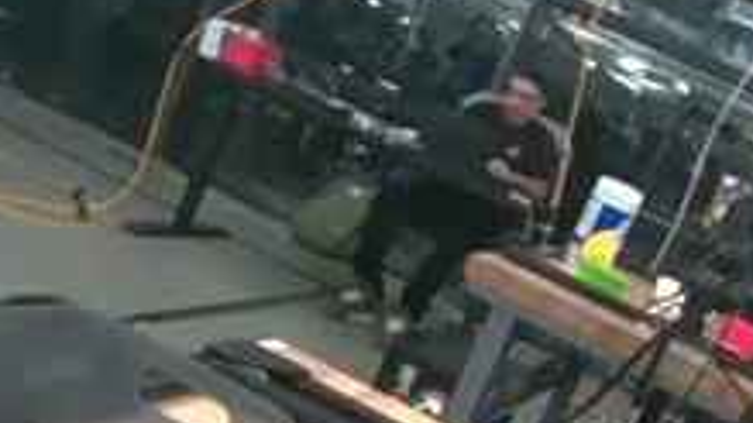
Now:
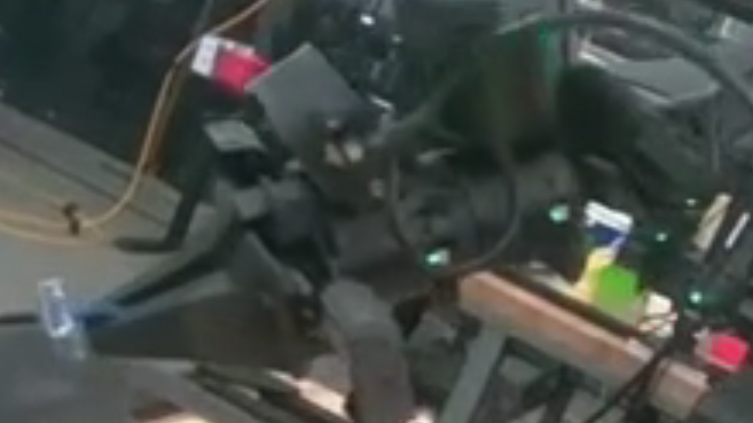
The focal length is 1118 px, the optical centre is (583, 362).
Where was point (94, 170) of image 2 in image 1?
[101, 154]
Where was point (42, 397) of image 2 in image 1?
[53, 378]
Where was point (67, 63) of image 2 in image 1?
[74, 47]
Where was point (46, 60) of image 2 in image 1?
[53, 43]
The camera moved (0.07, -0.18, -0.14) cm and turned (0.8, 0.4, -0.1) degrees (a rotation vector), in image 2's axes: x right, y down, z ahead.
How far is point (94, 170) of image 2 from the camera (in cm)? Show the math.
In image 1: (101, 154)
Lens distortion: small
Corrected for the turn = (101, 154) rotated by (-0.8, -0.4, 0.1) degrees = (93, 169)
Parallax in x = 93 - 94 = -1 px, too small to triangulate
Depth ≈ 424.8 cm
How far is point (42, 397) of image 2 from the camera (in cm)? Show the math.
In image 1: (53, 378)
Lens distortion: small
Corrected for the turn = (53, 378) rotated by (-0.8, -0.4, 0.1) degrees = (43, 393)
Parallax in y = 393 - 397 = -4 px, too small to triangulate
Depth ≈ 55.5 cm
